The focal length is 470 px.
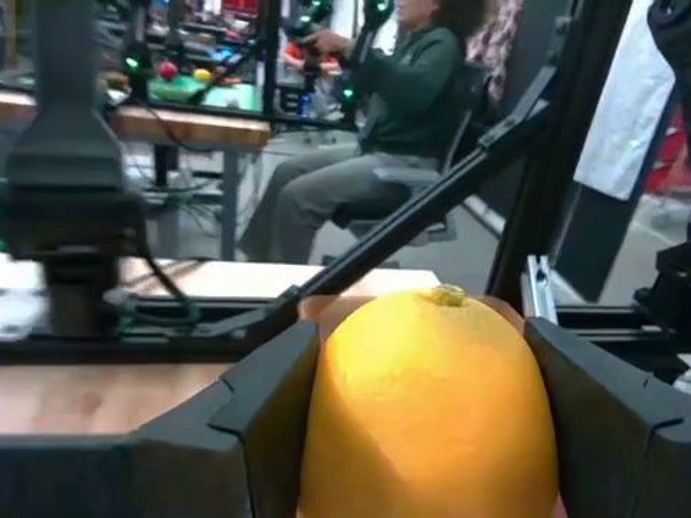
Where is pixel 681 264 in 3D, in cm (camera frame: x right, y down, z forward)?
(36.0, 0.5, 47.0)

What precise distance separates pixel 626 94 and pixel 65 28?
8.241ft

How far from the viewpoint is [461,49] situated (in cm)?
158.8

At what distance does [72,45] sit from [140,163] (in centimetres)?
255.3

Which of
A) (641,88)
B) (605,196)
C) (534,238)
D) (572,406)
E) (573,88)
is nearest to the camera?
(572,406)

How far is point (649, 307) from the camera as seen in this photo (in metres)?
0.514

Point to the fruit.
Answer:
(429, 396)

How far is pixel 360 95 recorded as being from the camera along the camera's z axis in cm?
152.6

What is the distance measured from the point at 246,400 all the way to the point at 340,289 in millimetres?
322

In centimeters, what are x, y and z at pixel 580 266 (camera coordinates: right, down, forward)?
(139.7, 4.6, 266.2)

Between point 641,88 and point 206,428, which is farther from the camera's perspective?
point 641,88

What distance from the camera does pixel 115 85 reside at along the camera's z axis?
4.577 ft

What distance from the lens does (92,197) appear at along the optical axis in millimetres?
323

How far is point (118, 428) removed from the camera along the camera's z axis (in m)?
0.323

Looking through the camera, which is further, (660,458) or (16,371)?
(16,371)

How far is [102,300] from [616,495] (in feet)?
1.219

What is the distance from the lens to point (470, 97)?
1.644 meters

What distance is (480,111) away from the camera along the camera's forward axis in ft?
5.486
